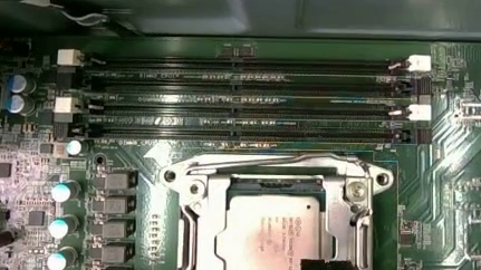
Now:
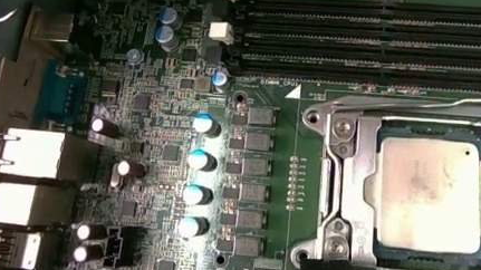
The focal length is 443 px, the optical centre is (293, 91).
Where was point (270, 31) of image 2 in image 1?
[124, 92]
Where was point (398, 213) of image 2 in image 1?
[247, 265]
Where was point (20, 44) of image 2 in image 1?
out of view
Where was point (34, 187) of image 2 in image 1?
out of view
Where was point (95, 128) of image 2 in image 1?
out of view
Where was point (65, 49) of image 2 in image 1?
out of view
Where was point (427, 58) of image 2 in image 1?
[277, 112]
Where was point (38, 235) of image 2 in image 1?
out of view
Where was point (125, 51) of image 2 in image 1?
out of view
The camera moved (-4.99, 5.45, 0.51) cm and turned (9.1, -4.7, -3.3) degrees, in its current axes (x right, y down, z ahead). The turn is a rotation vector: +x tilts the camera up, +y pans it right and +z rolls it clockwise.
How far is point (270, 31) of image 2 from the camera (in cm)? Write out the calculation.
In image 1: (124, 92)
Lens distortion: small
Corrected for the turn = (124, 92) rotated by (-9.1, 4.7, 3.3) degrees = (161, 153)
Shift in y = 153 - 31 = 122 px
Pixels from centre = 153 - 91 = 62 px
Depth = (focal length * move down - pixels from centre * move ahead) / shift = (443 * 5.45 - 62 * 0.51) / 122 = (2414.35 - 31.62) / 122 = 2382.73 / 122 = 19.5 cm
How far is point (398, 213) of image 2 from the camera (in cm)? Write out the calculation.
In image 1: (247, 265)
Lens distortion: small
Corrected for the turn = (247, 265) rotated by (-9.1, 4.7, 3.3) degrees = (269, 349)
Shift in y = 349 - 213 = 136 px
Pixels from centre = 349 - 91 = 258 px
Depth = (focal length * move down - pixels from centre * move ahead) / shift = (443 * 5.45 - 258 * 0.51) / 136 = (2414.35 - 131.58) / 136 = 2282.77 / 136 = 16.8 cm
